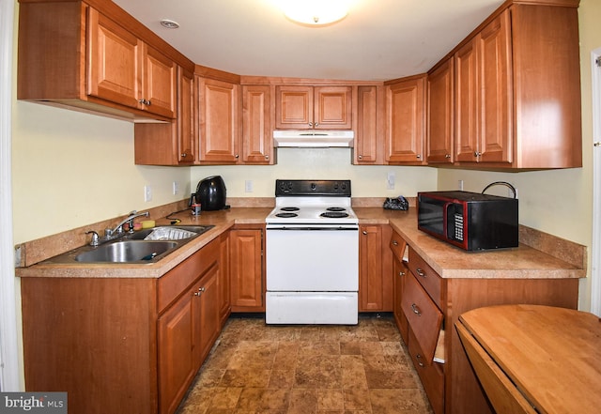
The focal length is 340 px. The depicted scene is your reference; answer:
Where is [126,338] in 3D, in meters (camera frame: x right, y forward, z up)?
(-0.80, 1.54, -0.60)

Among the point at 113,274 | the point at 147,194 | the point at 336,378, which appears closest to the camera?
the point at 113,274

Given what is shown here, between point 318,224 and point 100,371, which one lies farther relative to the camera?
point 318,224

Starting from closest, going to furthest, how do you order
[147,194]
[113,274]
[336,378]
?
[113,274], [336,378], [147,194]

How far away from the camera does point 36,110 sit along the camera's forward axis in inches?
63.1

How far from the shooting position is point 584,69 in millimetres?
1605

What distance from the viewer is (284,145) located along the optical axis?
10.7 feet

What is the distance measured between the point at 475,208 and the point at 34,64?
2255mm

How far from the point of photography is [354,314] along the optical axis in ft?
9.44

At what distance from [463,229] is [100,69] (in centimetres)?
203

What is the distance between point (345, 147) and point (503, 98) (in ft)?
6.13

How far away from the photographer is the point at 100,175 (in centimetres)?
208

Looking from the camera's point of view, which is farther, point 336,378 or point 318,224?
point 318,224

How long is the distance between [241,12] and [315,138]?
1393 millimetres

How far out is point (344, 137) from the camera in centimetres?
310

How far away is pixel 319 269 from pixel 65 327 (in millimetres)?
1813

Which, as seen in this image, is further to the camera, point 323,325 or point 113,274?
point 323,325

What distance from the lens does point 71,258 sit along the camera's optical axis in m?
1.68

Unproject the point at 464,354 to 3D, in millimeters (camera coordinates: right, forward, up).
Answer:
(759, 1552, -682)

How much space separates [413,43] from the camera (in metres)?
2.27

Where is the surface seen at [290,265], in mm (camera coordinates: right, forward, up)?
(-84, 2861, -497)

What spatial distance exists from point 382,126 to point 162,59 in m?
1.95

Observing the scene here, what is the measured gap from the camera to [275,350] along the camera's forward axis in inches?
100
